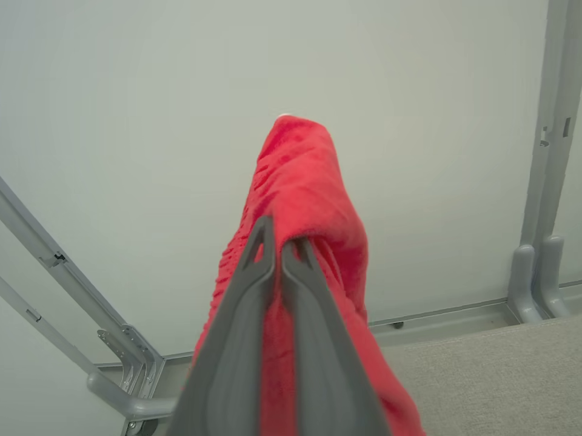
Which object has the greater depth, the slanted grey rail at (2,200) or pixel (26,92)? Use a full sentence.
Between the slanted grey rail at (2,200) and pixel (26,92), the object deeper in the scene is the slanted grey rail at (2,200).

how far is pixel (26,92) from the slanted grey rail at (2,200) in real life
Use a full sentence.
The distance of the slanted grey rail at (2,200) from pixel (26,92) is about 0.209 m.

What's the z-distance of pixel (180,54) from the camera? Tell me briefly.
The camera is separated from pixel (180,54) by 0.394 m.

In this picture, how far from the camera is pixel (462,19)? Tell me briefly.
Measured from the camera, pixel (462,19) is 0.393 m away.

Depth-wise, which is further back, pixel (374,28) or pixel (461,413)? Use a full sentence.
Of pixel (374,28) and pixel (461,413), the one with the larger depth is pixel (374,28).

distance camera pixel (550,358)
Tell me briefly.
The range from the camera to pixel (550,358) is 0.324 m.

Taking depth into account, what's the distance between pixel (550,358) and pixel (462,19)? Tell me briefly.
From pixel (550,358) to pixel (462,19) it is 0.426 m.

